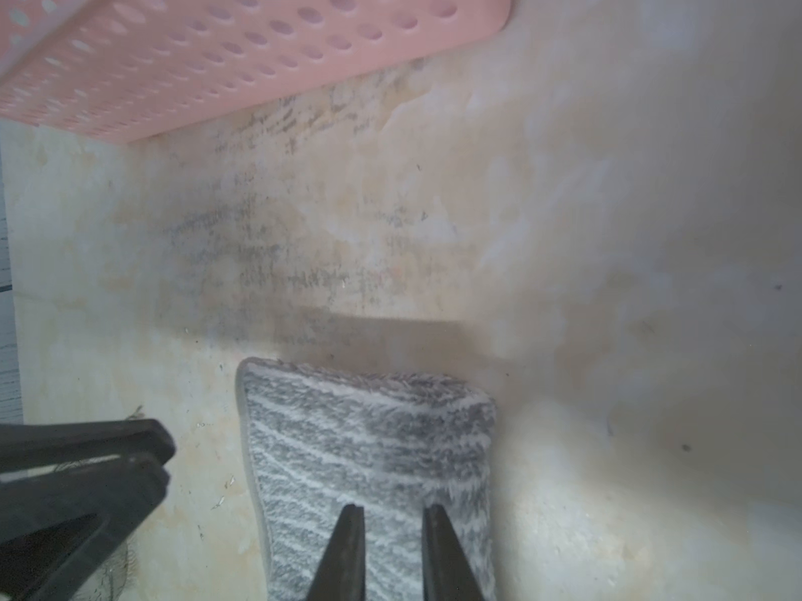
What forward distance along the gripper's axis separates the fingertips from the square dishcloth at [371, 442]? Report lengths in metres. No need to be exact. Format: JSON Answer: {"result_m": 0.02}
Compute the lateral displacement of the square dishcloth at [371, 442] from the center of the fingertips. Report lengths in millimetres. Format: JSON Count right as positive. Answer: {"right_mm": -12}
